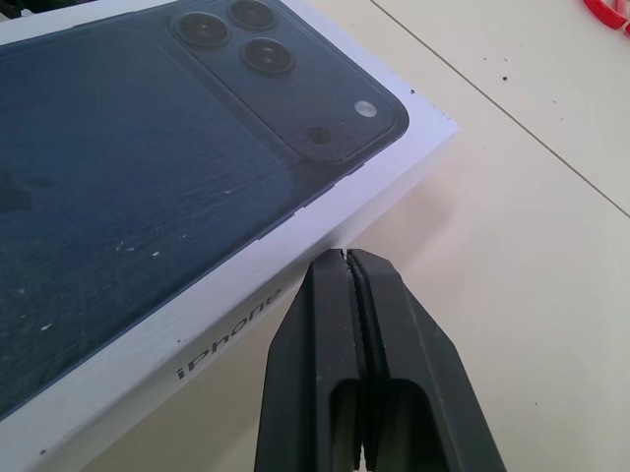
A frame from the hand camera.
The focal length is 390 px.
depth diff pixel x=396, y=128 - pixel x=20, y=232: 3.7 cm
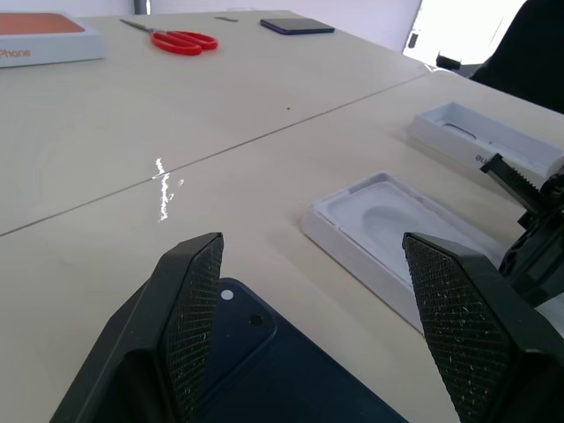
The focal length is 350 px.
depth diff pixel x=31, y=70 - pixel x=492, y=253: 10.8 cm
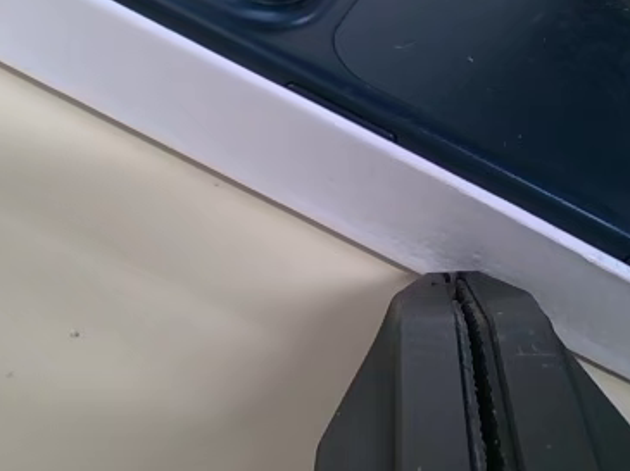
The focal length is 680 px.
depth diff pixel x=14, y=368 - pixel x=354, y=416: 2.2 cm
